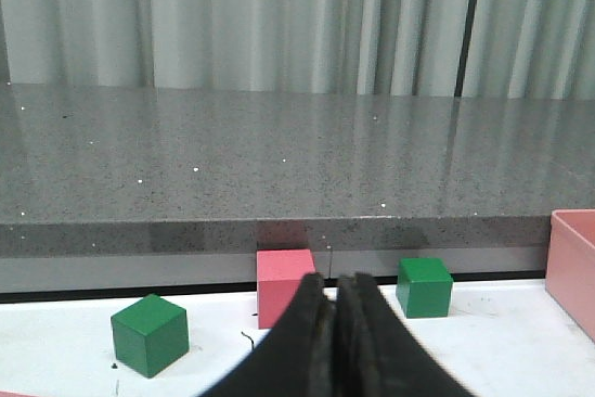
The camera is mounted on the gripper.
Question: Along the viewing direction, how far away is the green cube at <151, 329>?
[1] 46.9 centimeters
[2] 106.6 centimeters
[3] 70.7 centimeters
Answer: [1] 46.9 centimeters

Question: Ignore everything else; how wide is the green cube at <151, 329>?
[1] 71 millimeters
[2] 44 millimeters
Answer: [1] 71 millimeters

